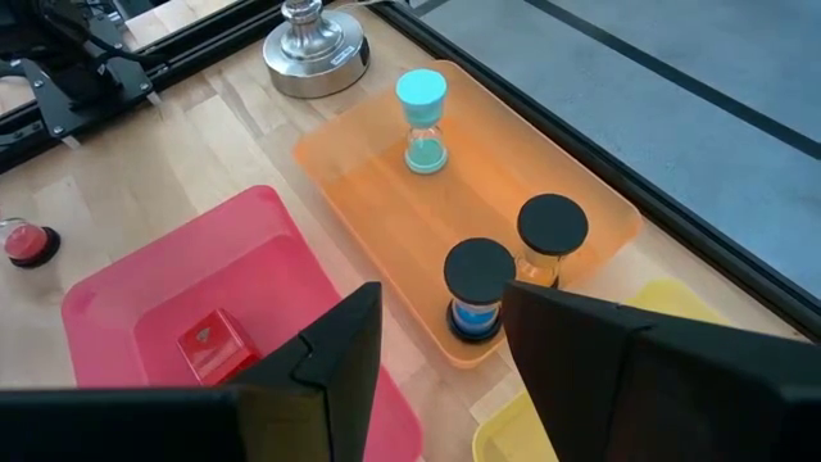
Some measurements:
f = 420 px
Q: Suppose the picture is rotated 270 degrees clockwise. Is the red plug block at (218,350) then in the bottom or top half? Answer in JSON.
A: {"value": "bottom"}
Q: Suppose a gust pushed the red plug block at (218,350) rightward in the camera's view. Would that bring it nearer to the teal cap at (423,84) side to side? Answer in JSON.
A: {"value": "yes"}
